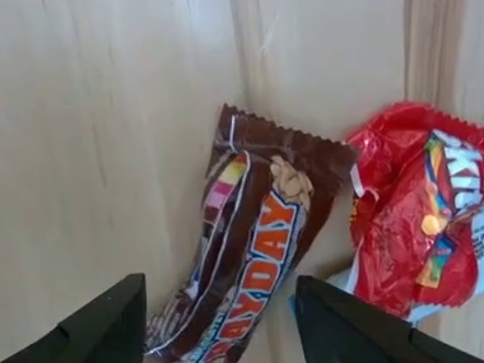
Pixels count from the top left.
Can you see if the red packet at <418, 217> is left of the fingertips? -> no
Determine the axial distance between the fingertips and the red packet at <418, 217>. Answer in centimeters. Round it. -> 2 centimeters
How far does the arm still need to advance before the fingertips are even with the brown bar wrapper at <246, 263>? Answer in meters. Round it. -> 0.01 meters
